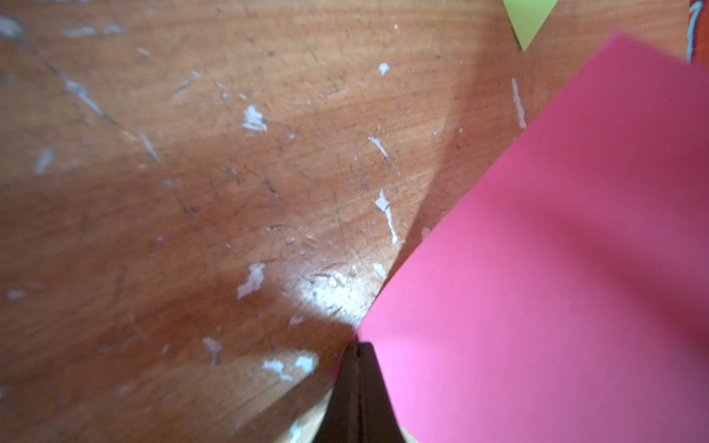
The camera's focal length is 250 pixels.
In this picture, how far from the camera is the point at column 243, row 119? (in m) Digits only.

0.070

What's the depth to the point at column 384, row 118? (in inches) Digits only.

3.7

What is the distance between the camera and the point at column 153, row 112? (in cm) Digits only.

6.0

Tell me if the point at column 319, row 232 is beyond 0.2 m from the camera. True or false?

False.

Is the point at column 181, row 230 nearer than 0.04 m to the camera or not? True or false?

False.

